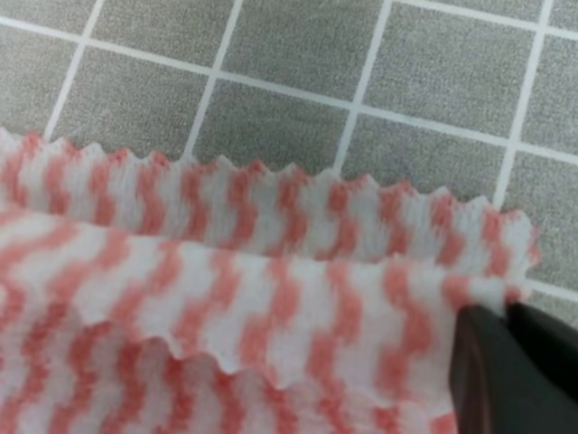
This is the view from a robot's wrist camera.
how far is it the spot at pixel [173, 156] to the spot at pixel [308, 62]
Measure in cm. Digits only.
5.3
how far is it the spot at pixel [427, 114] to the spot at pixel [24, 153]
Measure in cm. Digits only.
13.2
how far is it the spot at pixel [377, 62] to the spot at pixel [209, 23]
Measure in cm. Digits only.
5.8
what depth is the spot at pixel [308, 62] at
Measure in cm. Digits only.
17.8
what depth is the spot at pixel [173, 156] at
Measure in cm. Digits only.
17.9
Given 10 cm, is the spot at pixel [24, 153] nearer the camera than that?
No.
